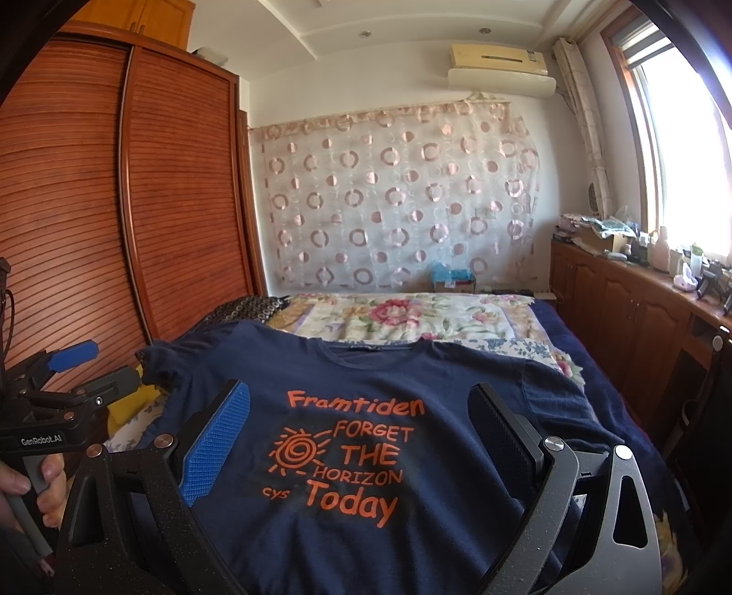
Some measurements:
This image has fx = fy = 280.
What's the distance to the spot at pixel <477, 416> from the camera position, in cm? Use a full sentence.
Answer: In this image, the depth of the spot at pixel <477, 416> is roughly 9.7 cm.
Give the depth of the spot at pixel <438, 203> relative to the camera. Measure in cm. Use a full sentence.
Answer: The camera is separated from the spot at pixel <438, 203> by 198.4 cm.
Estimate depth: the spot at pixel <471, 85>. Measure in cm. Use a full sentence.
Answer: The spot at pixel <471, 85> has a depth from the camera of 152.0 cm.
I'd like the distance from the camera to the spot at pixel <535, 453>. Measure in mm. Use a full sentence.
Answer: From where the picture was taken, the spot at pixel <535, 453> is about 61 mm away.
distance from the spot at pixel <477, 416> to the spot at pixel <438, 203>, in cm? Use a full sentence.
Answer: Taking depth into account, the spot at pixel <477, 416> and the spot at pixel <438, 203> are 212.2 cm apart.
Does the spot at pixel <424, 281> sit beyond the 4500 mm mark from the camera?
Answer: Nope
